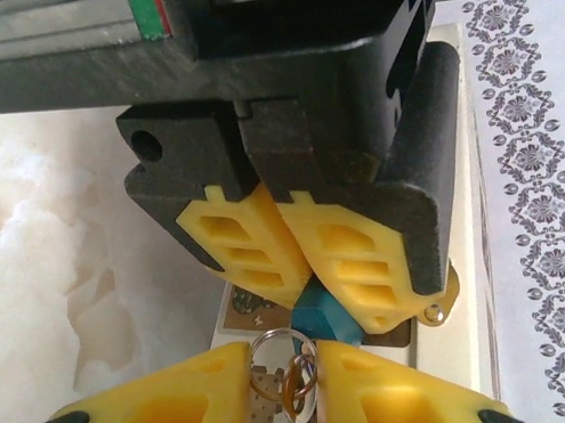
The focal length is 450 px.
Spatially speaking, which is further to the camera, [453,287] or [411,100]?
[453,287]

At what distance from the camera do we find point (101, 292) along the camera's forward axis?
7.14 inches

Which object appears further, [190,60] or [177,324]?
[177,324]

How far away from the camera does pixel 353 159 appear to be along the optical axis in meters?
0.06

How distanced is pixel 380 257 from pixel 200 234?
3.6 cm

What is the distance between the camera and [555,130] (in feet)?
1.60

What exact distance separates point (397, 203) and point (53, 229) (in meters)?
0.15

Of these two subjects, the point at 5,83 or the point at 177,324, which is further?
the point at 177,324

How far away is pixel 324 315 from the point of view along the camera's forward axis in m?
0.10

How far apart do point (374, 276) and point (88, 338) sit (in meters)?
0.13

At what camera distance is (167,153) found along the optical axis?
0.243 ft

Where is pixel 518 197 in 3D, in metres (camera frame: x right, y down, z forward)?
(0.270, -0.016, 0.510)

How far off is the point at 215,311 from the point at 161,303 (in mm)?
30

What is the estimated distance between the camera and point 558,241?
0.48m

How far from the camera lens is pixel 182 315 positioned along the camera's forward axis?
20.7 centimetres

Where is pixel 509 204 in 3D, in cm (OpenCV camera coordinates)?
(26.2, -0.8, 51.5)

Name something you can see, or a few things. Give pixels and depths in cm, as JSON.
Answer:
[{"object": "blue padlock", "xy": [322, 317], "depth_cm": 10.2}]

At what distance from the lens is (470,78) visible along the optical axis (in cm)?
55.1
